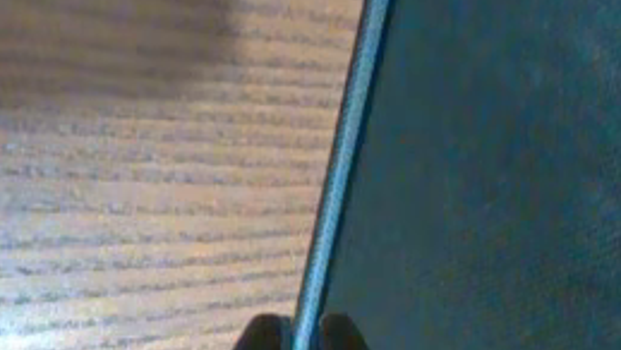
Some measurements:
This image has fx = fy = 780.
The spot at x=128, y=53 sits 4.4 in from the camera.
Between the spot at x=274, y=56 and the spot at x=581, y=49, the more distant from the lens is the spot at x=274, y=56.
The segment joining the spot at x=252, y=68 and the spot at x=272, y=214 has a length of 1.1 in.
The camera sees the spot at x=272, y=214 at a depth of 5.5 in.
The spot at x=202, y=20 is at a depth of 4.6 in.
